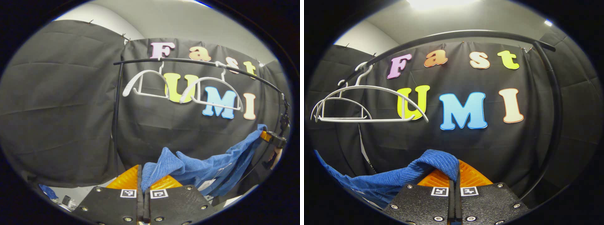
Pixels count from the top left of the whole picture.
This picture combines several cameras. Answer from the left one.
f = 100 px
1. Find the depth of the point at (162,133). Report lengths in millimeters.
It's roughly 919 mm from the lens.
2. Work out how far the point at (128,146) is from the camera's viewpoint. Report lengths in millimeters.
Close to 997 mm.
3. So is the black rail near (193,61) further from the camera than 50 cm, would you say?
no
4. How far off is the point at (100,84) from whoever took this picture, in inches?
Somewhere near 32 in.
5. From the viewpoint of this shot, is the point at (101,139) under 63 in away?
yes
